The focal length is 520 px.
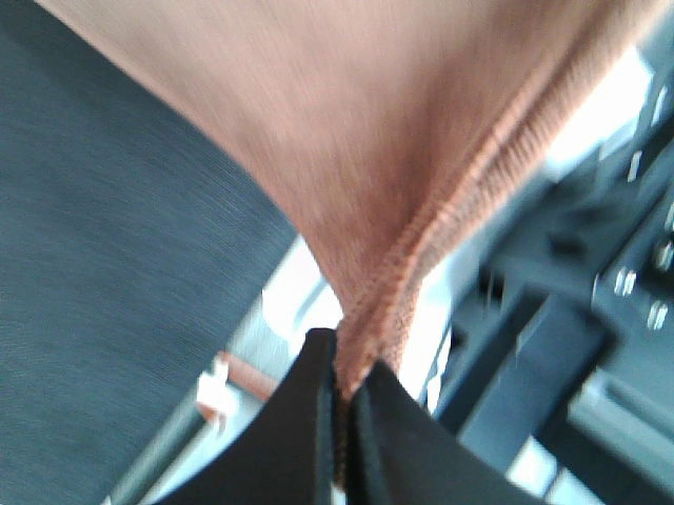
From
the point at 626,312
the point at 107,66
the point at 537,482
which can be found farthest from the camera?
the point at 537,482

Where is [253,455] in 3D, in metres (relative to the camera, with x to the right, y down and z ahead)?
(-0.011, 0.030, 0.070)

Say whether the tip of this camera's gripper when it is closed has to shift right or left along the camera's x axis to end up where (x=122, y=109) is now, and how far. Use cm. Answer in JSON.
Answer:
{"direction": "left", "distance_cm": 9.2}

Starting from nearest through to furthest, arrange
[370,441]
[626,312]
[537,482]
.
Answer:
[370,441]
[626,312]
[537,482]

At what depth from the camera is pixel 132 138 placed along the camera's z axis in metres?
0.230

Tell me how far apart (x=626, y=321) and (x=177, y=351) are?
266 mm

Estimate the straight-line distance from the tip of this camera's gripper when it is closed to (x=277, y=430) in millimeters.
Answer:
45

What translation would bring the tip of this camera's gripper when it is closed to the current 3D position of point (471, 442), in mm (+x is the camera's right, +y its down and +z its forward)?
(97, 120, 252)

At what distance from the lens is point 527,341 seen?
394mm

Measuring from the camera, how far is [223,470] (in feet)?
0.215

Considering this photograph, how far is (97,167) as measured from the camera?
229 millimetres

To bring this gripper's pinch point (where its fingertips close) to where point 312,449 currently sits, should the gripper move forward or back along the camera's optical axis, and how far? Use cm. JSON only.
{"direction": "back", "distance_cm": 5.0}

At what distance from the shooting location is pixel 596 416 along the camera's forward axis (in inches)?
16.77

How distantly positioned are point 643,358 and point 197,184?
35.2cm

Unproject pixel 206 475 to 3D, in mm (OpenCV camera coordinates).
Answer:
(-16, 30, 65)

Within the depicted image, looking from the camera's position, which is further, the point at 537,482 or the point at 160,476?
the point at 537,482

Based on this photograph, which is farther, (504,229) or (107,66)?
(504,229)

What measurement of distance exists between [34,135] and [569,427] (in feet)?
1.333

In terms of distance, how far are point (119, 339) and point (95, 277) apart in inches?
1.32

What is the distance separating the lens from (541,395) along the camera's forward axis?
0.408m

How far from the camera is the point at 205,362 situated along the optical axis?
0.270 meters

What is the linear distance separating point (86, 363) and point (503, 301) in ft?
1.059

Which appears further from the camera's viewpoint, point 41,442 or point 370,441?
point 41,442

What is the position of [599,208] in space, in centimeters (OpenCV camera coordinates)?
(18.9, -1.5, 37.4)

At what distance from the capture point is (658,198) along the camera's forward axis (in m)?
0.316

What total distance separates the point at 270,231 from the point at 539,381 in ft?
0.868

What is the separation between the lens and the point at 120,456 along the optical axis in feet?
0.884
